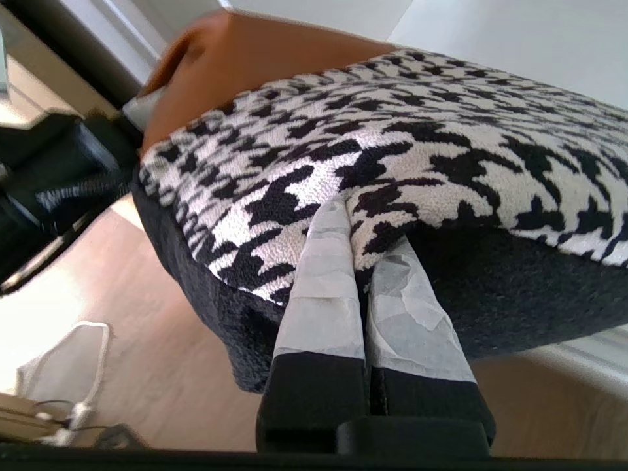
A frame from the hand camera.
[request] Could you estimate how far the surface at (x=368, y=30) is from the camera, in mm?
[reply] 780 mm
[request] Which one is more in the foreground, the surface at (x=31, y=92) or the surface at (x=269, y=239)?
[reply] The surface at (x=269, y=239)
[request] Need depth of the surface at (x=540, y=382) from the camera. Measure in mm.
[reply] 847 mm
[request] Is the surface at (x=465, y=50) nearer the camera than the surface at (x=361, y=156), or is it the reverse?
[reply] The surface at (x=361, y=156)
[request] If I'm looking through this camera, how far away is the surface at (x=278, y=225), in mm?
[reply] 147 mm
